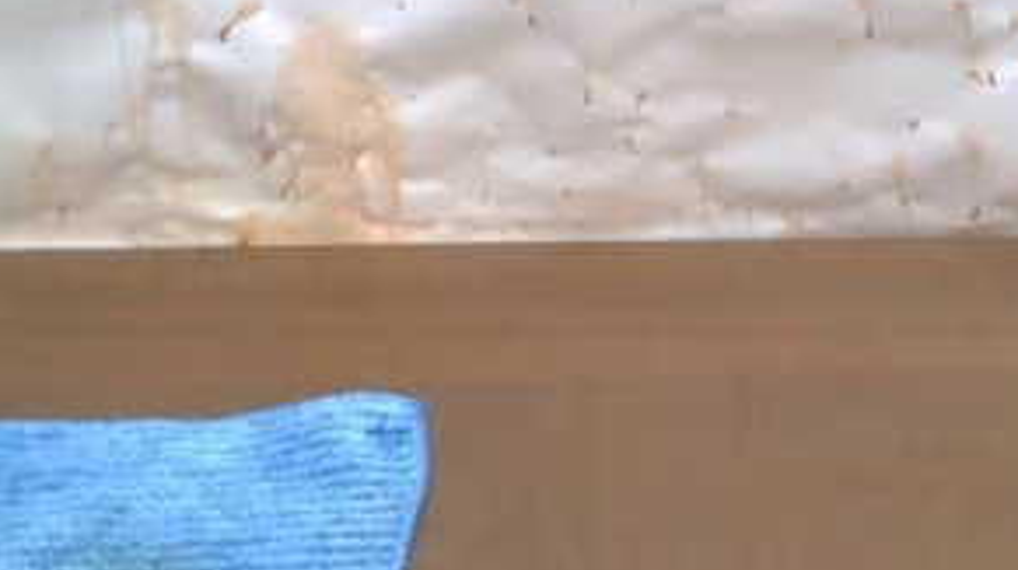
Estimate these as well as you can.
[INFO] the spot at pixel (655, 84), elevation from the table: 3.3 in
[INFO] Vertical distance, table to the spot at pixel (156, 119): 2.6 in
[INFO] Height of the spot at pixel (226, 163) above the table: 1.7 in
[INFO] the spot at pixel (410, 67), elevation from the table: 3.6 in
